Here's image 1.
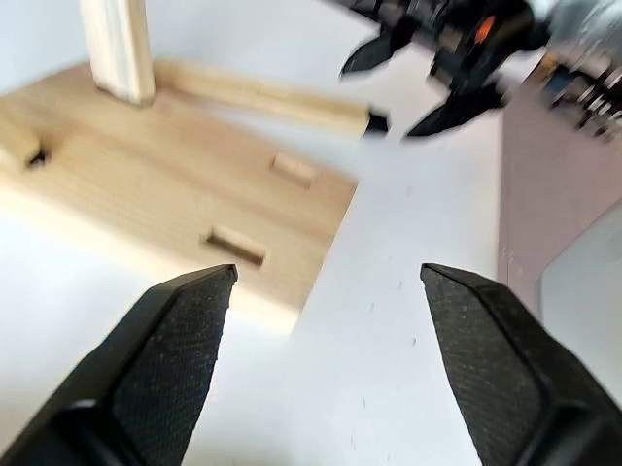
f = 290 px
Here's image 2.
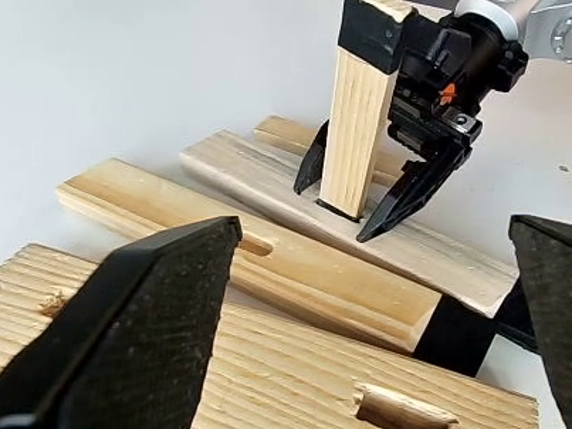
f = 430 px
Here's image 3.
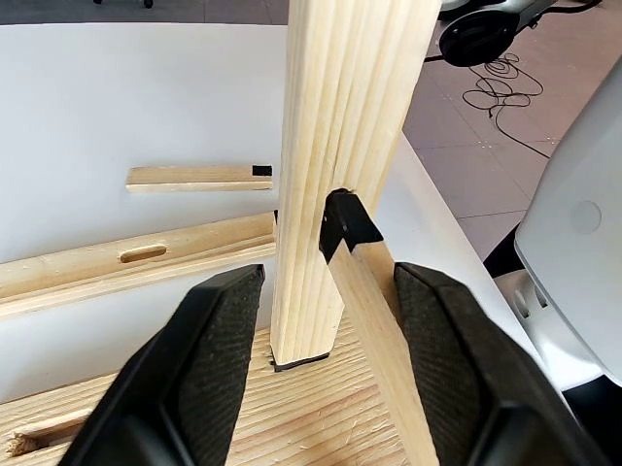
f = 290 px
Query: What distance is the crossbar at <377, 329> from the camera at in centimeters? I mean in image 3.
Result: 9.7cm
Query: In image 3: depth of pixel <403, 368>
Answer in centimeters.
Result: 9.1cm
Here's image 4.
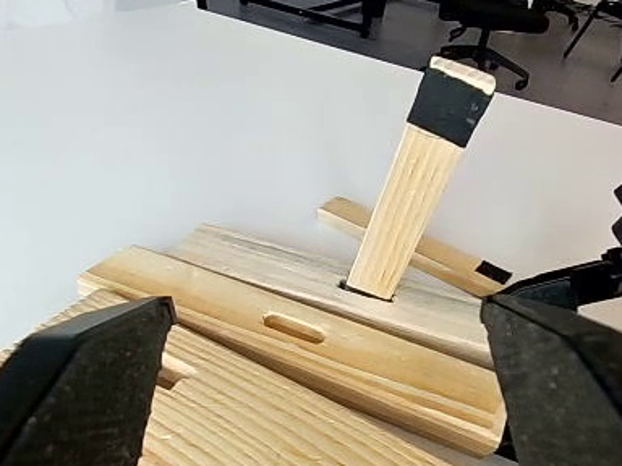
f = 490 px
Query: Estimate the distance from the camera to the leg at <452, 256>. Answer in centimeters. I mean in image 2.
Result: 23.5cm
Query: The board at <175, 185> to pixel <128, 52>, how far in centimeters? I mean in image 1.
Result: 9.5cm
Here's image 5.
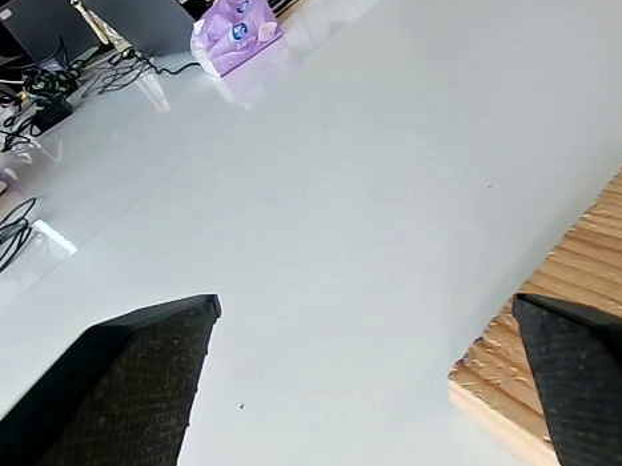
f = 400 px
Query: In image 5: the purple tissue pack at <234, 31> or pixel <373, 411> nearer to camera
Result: pixel <373, 411>
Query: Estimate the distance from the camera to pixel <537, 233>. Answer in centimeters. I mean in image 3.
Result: 21.4cm
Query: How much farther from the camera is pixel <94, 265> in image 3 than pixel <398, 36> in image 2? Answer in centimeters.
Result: 3.0cm
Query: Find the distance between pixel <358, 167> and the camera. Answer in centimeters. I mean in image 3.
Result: 11.1cm
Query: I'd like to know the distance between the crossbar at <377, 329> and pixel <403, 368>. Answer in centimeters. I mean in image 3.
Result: 1.4cm
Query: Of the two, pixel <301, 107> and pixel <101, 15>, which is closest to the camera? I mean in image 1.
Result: pixel <101, 15>
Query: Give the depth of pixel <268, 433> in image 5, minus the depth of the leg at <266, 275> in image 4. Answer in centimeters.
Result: -9.4cm
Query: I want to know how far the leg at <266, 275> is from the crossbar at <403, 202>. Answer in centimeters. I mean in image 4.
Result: 8.9cm
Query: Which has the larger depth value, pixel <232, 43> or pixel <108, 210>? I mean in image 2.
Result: pixel <232, 43>
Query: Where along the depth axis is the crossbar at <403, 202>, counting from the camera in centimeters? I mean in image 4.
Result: 23.9cm
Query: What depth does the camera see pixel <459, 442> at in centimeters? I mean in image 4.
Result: 19.7cm
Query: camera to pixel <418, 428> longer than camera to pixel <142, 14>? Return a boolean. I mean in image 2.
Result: false
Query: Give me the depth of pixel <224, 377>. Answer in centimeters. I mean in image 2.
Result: 18.0cm
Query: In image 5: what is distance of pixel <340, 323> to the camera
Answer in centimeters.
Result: 20.9cm
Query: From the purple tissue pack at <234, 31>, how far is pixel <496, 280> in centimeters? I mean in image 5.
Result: 55.4cm
